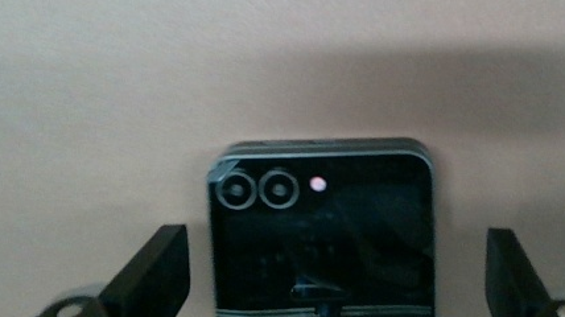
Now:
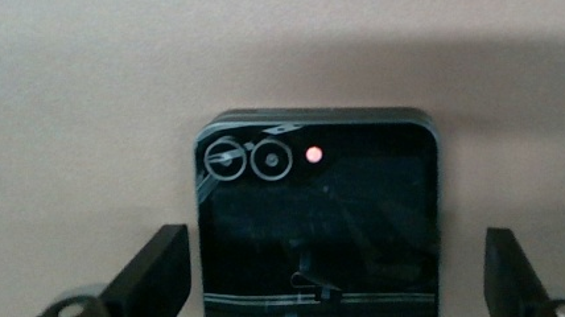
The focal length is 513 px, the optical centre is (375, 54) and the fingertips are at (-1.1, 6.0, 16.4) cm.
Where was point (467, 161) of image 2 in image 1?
[465, 164]
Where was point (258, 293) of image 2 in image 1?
[264, 308]
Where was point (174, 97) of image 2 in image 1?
[181, 111]
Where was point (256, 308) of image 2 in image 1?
out of view
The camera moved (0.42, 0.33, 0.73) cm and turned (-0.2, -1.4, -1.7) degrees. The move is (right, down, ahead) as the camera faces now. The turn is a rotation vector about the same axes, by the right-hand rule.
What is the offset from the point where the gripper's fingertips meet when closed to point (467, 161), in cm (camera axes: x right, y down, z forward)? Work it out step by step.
Match in image 1: (465, 164)
Lens distortion: small, but the parallax is too slight for a reliable depth
Depth by eye ~ 16.1 cm
Right of the camera = (x - centre x) * depth / focal length = (467 - 375) * 16.1 / 513 = 2.9 cm
Down from the camera = (y - centre y) * depth / focal length = (161 - 54) * 16.1 / 513 = 3.4 cm
Offset = (right, down, depth) - fingertips = (2.9, 3.4, 16.1) - (-1.1, 6.0, 16.4) = (4.0, -2.6, -0.3) cm
If I closed now, would that point be between the fingertips? no
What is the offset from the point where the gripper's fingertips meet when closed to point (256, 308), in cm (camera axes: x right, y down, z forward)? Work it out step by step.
Match in image 1: out of view, so can't triangulate
Depth by eye ~ 15.2 cm
Right of the camera = (x - centre x) * depth / focal length = (256 - 375) * 15.2 / 513 = -3.5 cm
Down from the camera = (y - centre y) * depth / focal length = (308 - 54) * 15.2 / 513 = 7.5 cm
Offset = (right, down, depth) - fingertips = (-3.5, 7.5, 15.2) - (-1.1, 6.0, 16.4) = (-2.4, 1.5, -1.2) cm
If I closed now, would that point be between the fingertips? maybe
